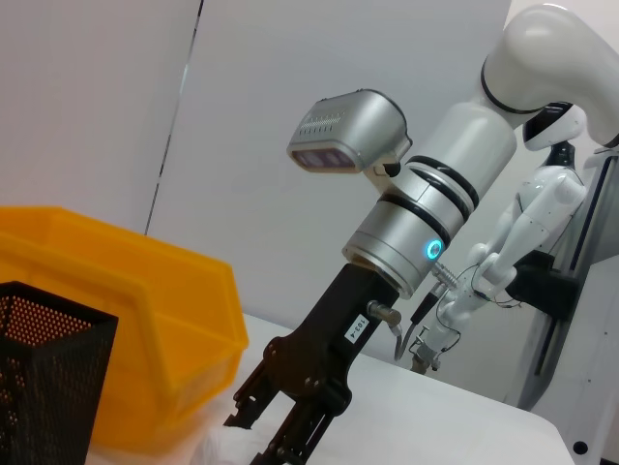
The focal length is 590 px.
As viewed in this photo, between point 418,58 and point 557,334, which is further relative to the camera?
point 557,334

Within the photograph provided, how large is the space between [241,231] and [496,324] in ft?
5.860

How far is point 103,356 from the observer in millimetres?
322

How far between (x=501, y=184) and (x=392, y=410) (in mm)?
1917

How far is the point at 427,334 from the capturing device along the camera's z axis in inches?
77.03

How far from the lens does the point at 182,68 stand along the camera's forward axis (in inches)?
32.15

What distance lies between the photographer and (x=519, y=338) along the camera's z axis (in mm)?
2337

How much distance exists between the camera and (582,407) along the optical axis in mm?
1962

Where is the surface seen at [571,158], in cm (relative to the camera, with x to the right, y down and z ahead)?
(86.3, -24.7, 191.7)

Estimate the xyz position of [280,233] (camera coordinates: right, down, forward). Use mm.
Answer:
(-32, -1, 817)

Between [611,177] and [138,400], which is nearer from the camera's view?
[138,400]

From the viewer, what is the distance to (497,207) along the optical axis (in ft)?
7.763

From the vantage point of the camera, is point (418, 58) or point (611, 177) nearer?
point (418, 58)

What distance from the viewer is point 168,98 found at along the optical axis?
2.649 feet

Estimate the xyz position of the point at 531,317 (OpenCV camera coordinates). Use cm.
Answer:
(89.7, 32.3, 233.3)

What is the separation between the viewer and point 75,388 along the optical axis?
0.307 meters

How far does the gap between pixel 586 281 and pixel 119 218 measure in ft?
5.549

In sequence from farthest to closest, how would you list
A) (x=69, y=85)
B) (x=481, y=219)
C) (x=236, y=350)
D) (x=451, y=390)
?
(x=481, y=219)
(x=451, y=390)
(x=69, y=85)
(x=236, y=350)

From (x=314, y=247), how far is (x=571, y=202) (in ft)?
4.476

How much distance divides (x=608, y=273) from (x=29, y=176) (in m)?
1.860

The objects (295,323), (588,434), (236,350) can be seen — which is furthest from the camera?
(588,434)

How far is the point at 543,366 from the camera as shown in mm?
2095

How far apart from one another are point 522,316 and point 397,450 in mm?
1976
